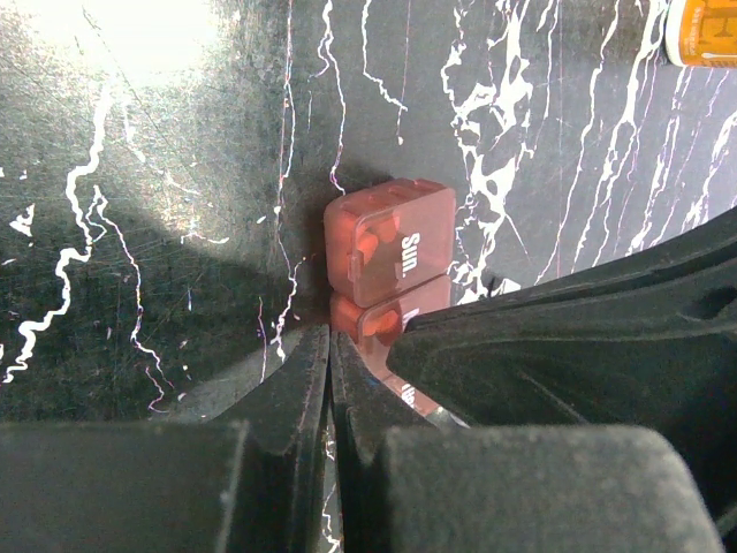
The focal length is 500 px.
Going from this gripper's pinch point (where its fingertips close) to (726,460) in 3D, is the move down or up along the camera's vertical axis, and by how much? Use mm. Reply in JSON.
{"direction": "down", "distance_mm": 18}

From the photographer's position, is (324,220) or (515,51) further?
(515,51)

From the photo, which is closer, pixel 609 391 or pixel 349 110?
pixel 609 391

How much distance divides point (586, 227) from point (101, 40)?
237 millimetres

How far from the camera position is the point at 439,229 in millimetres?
150

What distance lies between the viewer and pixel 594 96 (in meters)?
0.225

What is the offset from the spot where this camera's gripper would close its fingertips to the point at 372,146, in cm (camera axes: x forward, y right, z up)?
(0.4, 1.4, 5.8)

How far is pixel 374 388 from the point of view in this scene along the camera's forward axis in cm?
9.8

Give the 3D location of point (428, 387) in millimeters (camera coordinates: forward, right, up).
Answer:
(138, 16, -31)

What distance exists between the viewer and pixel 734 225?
112 mm

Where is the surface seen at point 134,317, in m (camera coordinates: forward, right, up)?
(0.121, -0.059, -0.010)

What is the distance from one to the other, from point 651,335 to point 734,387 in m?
0.018

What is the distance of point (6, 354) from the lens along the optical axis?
10.4cm

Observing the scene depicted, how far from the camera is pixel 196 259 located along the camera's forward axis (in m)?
0.127

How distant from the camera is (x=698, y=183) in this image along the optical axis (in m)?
0.352

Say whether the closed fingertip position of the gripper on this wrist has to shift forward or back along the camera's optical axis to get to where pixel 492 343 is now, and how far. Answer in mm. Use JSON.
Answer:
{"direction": "back", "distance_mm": 27}

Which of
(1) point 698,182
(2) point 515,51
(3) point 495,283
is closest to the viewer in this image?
(2) point 515,51

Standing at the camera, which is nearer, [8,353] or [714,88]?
[8,353]

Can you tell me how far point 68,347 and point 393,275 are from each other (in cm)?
8.5

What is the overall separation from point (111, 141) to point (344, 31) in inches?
2.65

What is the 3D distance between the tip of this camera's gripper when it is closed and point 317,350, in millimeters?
25

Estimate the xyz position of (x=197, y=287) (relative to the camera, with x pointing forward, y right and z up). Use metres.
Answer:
(0.130, -0.046, -0.003)

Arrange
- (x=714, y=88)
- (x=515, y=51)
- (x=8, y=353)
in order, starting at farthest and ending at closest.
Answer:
(x=714, y=88)
(x=515, y=51)
(x=8, y=353)

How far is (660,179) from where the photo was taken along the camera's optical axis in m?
0.305

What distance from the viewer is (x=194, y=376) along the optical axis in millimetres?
138

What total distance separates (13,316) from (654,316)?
0.133 metres

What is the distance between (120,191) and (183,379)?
0.056m
